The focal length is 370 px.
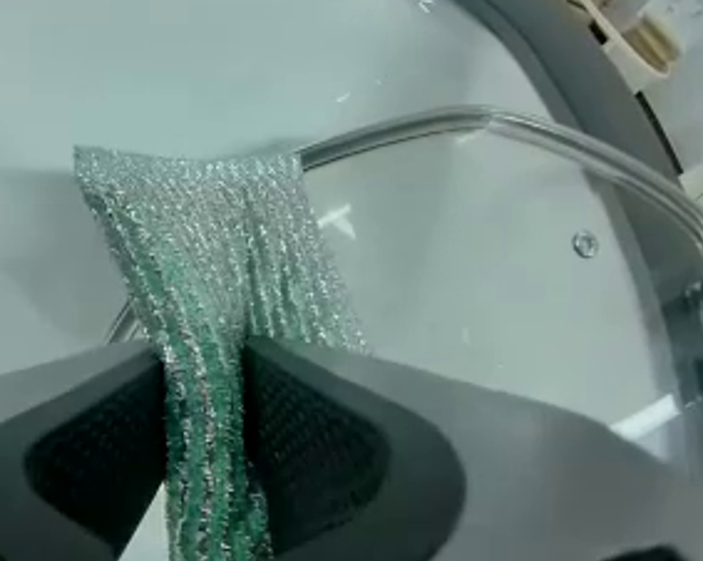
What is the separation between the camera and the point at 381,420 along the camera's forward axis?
7.5 centimetres

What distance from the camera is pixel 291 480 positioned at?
101 mm

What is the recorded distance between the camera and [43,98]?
101mm

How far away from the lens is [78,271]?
0.438 feet

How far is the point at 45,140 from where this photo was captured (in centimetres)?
10.9

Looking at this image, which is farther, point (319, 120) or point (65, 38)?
point (319, 120)

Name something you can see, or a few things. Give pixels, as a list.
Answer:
- scrub cloth [192,229]
- glass lid [527,254]

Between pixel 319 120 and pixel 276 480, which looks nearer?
pixel 276 480

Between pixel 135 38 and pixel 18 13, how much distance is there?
0.172ft

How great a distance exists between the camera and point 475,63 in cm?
18.3

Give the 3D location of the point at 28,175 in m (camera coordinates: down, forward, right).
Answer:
(-0.035, 0.109, -0.129)

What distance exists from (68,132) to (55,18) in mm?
50

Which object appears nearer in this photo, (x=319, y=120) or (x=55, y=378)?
(x=55, y=378)

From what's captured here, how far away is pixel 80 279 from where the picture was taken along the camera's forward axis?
0.441ft

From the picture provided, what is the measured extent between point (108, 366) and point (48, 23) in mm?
135

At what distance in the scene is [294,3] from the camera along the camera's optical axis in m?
0.142

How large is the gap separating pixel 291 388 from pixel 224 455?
0.133 feet

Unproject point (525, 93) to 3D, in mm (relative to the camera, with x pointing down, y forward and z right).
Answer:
(-89, 181, 96)
